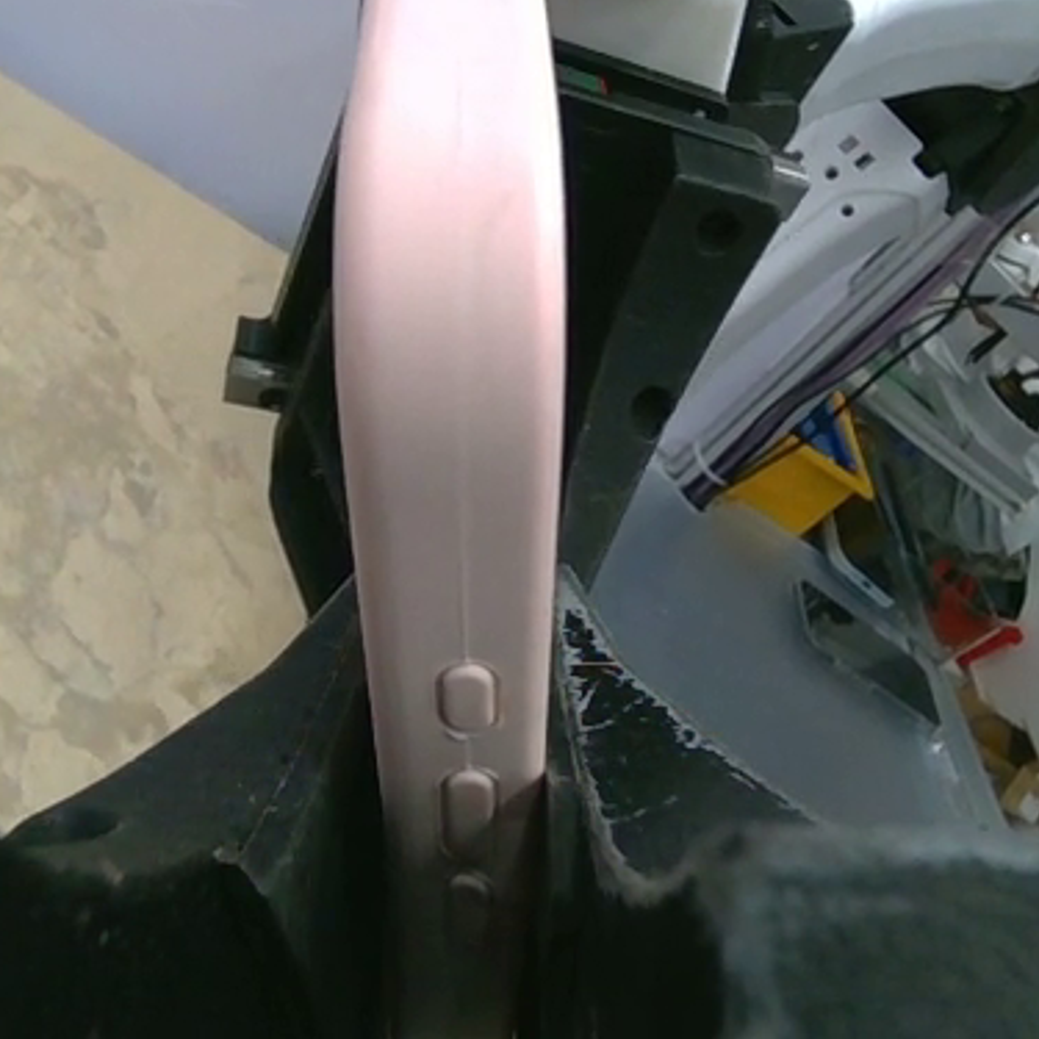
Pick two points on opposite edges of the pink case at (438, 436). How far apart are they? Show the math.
True span ≈ 1.2 cm
Endpoints: (342, 436), (561, 436)
Span in pixels = 561 - 342 = 219 px
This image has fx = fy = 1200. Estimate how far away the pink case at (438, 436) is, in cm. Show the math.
Distance = focal length · true span / span in pixels = 1200 · 1.2 / 219 = 6.6 cm
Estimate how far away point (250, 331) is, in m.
0.240
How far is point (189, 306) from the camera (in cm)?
68.3
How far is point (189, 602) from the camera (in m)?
0.531
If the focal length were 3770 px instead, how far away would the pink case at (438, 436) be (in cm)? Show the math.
Distance = focal length · true span / span in pixels = 3770 · 1.2 / 219 = 20.7 cm
